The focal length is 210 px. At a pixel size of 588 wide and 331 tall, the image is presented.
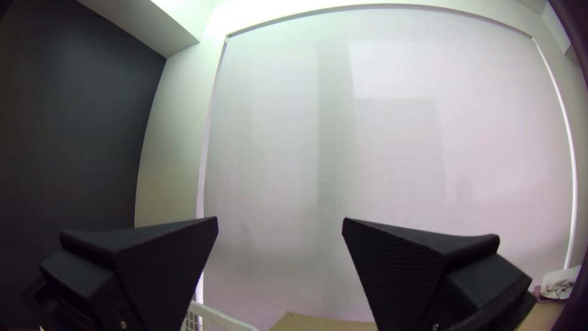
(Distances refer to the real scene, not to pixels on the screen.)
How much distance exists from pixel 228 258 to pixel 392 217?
608mm

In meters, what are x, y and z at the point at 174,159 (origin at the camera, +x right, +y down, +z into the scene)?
(-0.520, -0.052, 0.958)

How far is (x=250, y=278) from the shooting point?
2.329ft

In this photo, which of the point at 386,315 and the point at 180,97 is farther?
the point at 180,97

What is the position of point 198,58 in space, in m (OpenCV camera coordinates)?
(-0.467, -0.645, 1.044)

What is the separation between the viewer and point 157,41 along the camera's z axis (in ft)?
3.302

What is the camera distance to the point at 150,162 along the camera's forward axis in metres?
1.036

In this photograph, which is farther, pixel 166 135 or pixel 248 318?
pixel 166 135

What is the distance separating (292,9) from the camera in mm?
844

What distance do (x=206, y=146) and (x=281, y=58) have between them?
0.505 m

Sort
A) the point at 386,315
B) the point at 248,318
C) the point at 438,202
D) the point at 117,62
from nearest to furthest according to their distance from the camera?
the point at 386,315 → the point at 438,202 → the point at 248,318 → the point at 117,62

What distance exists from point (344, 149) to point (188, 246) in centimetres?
65.2

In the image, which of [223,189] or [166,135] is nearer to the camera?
[223,189]

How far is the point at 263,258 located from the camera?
27.83 inches

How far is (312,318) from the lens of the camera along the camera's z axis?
53.3 cm

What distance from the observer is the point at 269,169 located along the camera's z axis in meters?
0.757

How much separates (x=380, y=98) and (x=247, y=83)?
556 mm

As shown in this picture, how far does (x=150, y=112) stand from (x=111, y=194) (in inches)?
22.40

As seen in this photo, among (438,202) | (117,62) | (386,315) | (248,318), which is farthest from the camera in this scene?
(117,62)

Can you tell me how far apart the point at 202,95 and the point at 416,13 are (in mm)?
1118

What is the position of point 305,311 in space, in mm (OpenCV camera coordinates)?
(91, 495, 613)

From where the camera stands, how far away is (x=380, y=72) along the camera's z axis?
657mm

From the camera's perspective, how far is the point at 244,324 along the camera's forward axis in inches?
19.37
